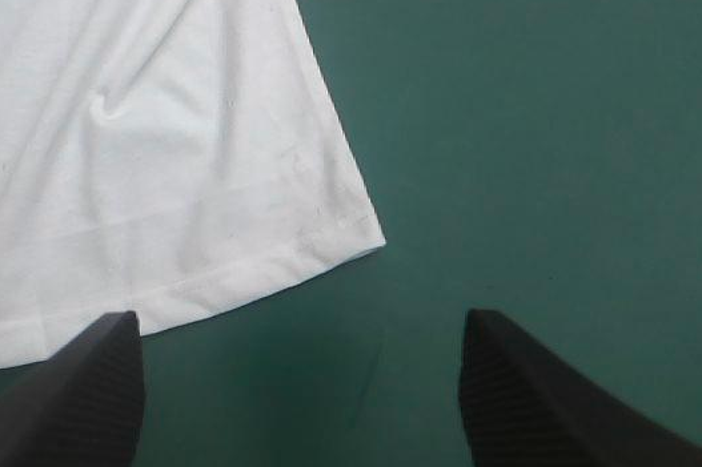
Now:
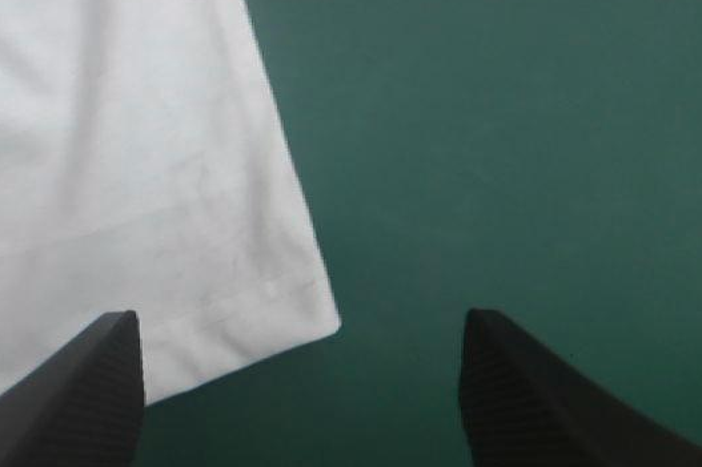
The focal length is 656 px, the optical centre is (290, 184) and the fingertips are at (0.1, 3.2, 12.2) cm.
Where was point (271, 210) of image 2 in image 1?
[338, 177]
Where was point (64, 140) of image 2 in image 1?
[214, 141]
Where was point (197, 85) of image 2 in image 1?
[290, 107]
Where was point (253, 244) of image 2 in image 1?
[328, 198]
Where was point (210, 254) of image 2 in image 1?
[302, 206]
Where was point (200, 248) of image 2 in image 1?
[296, 202]
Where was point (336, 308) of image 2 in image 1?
[381, 231]
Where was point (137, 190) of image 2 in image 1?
[257, 169]
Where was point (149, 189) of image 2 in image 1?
[264, 169]
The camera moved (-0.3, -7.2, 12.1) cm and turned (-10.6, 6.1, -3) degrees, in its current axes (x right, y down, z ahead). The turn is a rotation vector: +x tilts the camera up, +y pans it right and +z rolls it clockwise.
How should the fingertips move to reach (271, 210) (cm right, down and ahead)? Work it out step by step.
Match in image 1: (338, 177)
Lens distortion: small
With the camera's turn undone = (338, 177) rotated by (10.6, -6.1, 3) degrees = (272, 55)
Disparity in y = 55 - 210 = -155 px
Pixels from centre = 55 - 184 = -129 px
Depth = (focal length * move down - pixels from centre * move ahead) / disparity = (656 * (-7.2) - (-129) * 12.1) / (-155) = (-4723.2 - (-1560.9)) / (-155) = -3162.3 / (-155) = 20.4 cm
Right of the camera = (x - centre x) * depth / focal length = (271 - 290) * 20.4 / 656 = -0.6 cm
Down from the camera = (y - centre y) * depth / focal length = (210 - 184) * 20.4 / 656 = 0.8 cm
Offset = (right, down, depth) - fingertips = (-0.6, 0.8, 20.4) - (0.1, 3.2, 12.2) = (-0.7, -2.4, 8.2) cm
Between the fingers? no
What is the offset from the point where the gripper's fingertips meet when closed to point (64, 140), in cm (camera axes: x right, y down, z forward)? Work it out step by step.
Match in image 1: (214, 141)
Lens distortion: small
With the camera's turn undone = (214, 141) rotated by (10.6, -6.1, 3) degrees = (144, 8)
Disparity in y = 8 - 140 = -132 px
Pixels from centre = 8 - 184 = -176 px
Depth = (focal length * move down - pixels from centre * move ahead) / disparity = (656 * (-7.2) - (-176) * 12.1) / (-132) = (-4723.2 - (-2129.6)) / (-132) = -2593.6 / (-132) = 19.6 cm
Right of the camera = (x - centre x) * depth / focal length = (64 - 290) * 19.6 / 656 = -6.8 cm
Down from the camera = (y - centre y) * depth / focal length = (140 - 184) * 19.6 / 656 = -1.3 cm
Offset = (right, down, depth) - fingertips = (-6.8, -1.3, 19.6) - (0.1, 3.2, 12.2) = (-6.9, -4.5, 7.4) cm
Between the fingers? no
